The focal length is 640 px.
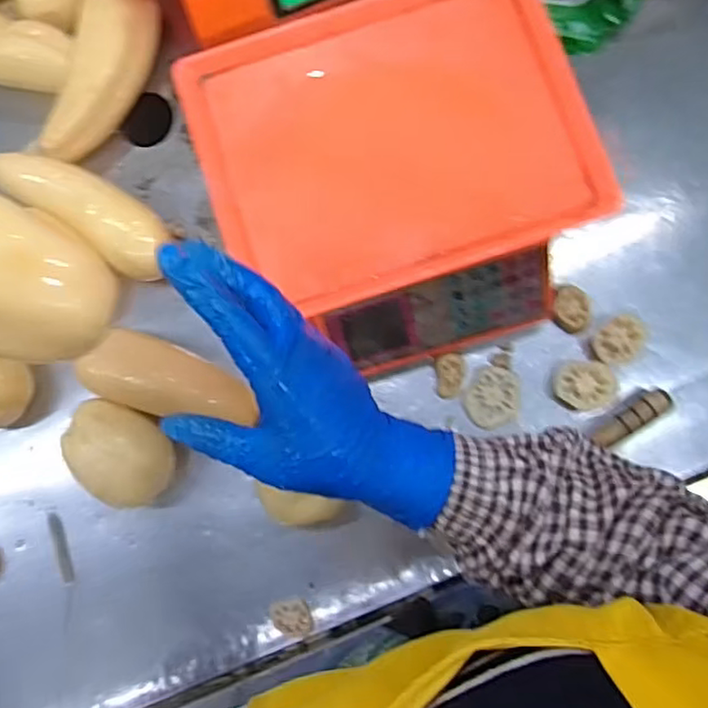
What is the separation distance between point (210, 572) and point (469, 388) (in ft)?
0.95

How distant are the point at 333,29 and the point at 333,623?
1.661 feet

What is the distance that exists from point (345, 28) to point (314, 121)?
0.274ft

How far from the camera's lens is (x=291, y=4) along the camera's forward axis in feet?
2.02

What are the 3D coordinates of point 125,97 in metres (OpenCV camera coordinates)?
(-0.220, -0.246, 0.614)

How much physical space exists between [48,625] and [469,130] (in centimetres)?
56.9

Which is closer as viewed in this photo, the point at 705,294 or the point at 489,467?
the point at 489,467

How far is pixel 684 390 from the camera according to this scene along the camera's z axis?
582 millimetres

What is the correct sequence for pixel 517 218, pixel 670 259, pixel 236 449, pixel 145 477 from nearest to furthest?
pixel 236 449 < pixel 517 218 < pixel 145 477 < pixel 670 259

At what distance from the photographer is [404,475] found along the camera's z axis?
34.9 centimetres

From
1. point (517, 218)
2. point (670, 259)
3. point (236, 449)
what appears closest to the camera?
point (236, 449)

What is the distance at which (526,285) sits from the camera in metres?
0.55

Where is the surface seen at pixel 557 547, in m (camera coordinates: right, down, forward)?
(0.107, 0.102, 0.338)

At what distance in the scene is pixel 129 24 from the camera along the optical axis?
23.41 inches

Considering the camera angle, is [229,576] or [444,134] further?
[229,576]

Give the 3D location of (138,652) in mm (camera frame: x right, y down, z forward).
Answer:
(-194, 268, 576)

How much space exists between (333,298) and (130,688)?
0.39 metres

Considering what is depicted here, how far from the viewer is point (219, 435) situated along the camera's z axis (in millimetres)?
342

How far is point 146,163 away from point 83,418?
0.26 m

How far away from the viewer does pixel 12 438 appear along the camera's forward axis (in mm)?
605

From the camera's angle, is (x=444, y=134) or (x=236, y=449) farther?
(x=444, y=134)

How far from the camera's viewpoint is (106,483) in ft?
1.78

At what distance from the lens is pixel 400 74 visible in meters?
0.52
